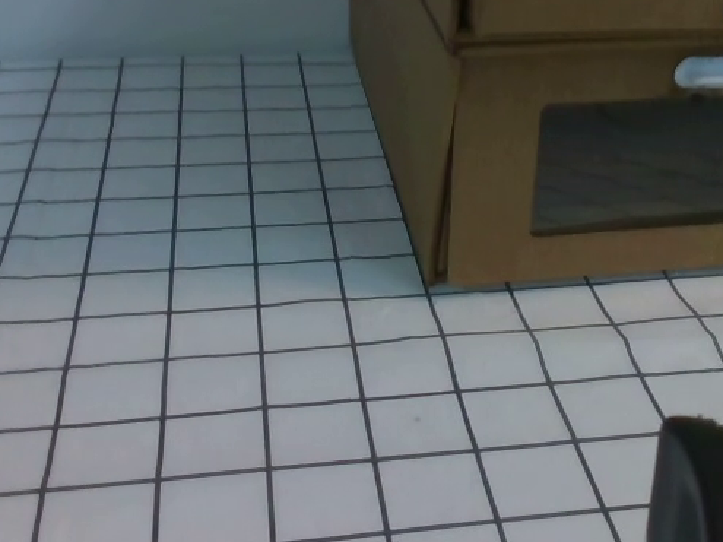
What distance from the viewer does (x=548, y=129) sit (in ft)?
1.438

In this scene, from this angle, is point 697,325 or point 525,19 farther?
point 697,325

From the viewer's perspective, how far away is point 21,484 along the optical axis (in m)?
0.380

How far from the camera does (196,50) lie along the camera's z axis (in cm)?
72.8

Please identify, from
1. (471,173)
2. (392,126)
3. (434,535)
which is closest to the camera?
(434,535)

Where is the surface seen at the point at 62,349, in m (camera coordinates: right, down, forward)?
(-0.149, 0.040, 0.447)

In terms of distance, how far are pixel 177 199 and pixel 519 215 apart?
22.1 centimetres

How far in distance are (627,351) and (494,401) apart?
0.270ft

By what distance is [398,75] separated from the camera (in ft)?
1.763

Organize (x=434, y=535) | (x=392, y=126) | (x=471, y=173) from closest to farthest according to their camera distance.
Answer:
1. (x=434, y=535)
2. (x=471, y=173)
3. (x=392, y=126)

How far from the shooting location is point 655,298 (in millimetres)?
490

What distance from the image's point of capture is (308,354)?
449 mm

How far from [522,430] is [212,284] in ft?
0.623

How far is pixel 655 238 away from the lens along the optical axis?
1.600ft

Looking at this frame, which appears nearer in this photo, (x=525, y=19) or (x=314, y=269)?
(x=525, y=19)

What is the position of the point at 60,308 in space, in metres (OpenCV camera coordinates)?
(-0.158, 0.020, 0.472)

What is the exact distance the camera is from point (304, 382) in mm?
432

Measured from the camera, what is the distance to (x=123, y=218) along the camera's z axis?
1.777 ft

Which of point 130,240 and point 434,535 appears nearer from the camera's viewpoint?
point 434,535

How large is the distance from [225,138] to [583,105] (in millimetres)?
277

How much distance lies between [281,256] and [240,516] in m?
0.183

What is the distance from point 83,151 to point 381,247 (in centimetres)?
22.2

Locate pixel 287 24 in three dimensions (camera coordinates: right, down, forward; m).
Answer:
(-0.060, -0.199, 0.725)
